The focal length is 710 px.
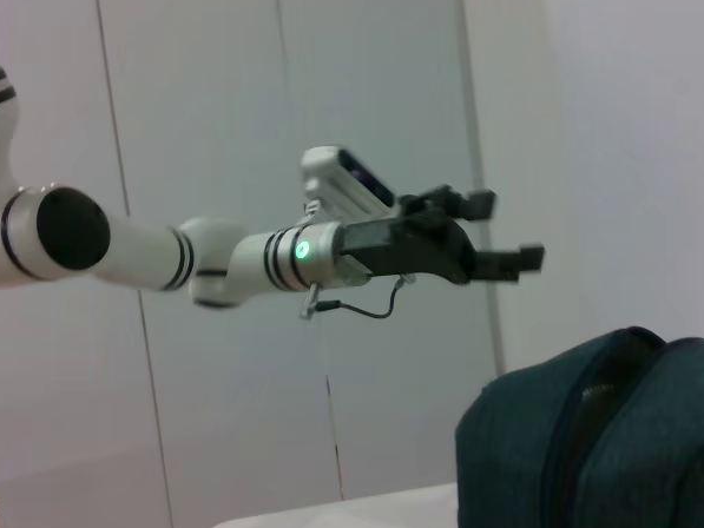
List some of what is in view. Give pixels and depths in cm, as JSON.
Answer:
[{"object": "pale wall", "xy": [211, 105], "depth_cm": 150.9}]

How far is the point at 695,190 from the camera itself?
31.48 inches

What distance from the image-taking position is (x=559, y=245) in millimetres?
1160

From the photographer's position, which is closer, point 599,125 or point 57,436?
point 599,125

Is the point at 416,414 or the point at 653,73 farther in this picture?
the point at 416,414

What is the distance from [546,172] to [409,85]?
1.453 ft

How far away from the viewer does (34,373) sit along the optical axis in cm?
153.3

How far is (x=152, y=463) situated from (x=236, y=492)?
0.191 m

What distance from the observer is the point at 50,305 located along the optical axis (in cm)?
152.7

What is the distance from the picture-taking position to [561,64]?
3.394 feet

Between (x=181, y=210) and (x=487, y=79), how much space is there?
687 millimetres

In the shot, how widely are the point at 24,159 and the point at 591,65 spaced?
113.5 centimetres

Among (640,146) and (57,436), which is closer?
(640,146)

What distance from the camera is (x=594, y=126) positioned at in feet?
3.201

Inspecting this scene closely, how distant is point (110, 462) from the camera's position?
155.3cm

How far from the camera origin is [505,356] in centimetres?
152.7

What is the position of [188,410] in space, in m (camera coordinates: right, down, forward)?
(-0.355, 0.319, 1.553)

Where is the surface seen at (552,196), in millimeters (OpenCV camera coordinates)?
(329, -111, 1172)
